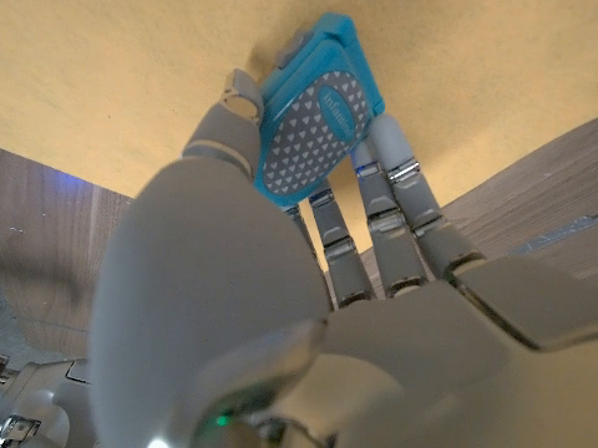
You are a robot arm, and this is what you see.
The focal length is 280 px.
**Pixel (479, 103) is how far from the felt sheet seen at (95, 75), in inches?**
Roughly 9.0 inches.

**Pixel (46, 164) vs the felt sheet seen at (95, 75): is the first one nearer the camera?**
no

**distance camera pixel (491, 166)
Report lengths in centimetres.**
I'd estimate 19.8 centimetres.

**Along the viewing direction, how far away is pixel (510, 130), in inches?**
Roughly 7.0 inches from the viewpoint.

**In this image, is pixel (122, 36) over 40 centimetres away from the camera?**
no

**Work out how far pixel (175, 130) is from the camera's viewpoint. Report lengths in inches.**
I'd estimate 7.5 inches.

